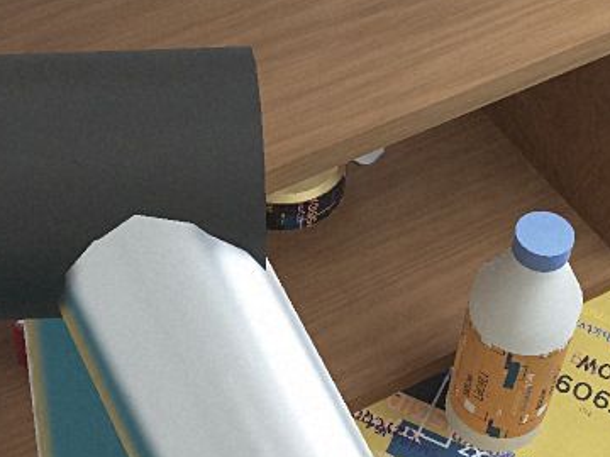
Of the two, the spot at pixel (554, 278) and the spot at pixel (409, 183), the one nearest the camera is the spot at pixel (554, 278).
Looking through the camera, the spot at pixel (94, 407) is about 0.43 m away.
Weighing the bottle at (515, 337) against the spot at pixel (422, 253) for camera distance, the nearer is the bottle at (515, 337).
